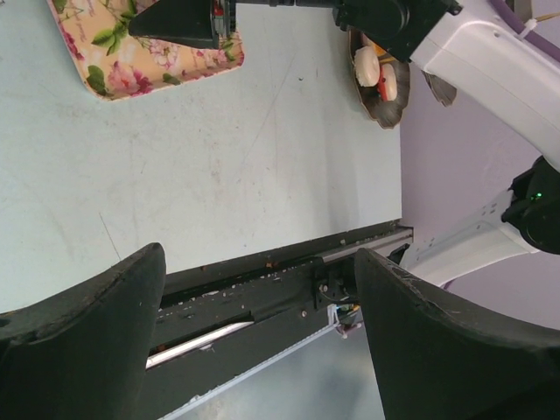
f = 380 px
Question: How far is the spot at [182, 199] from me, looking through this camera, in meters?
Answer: 0.421

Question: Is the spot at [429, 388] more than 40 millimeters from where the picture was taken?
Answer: Yes.

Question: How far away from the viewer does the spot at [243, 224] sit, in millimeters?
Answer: 494

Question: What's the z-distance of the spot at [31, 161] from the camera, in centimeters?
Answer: 30.4

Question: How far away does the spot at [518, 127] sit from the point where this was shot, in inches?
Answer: 12.9

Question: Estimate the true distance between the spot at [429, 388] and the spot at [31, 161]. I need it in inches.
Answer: 13.2

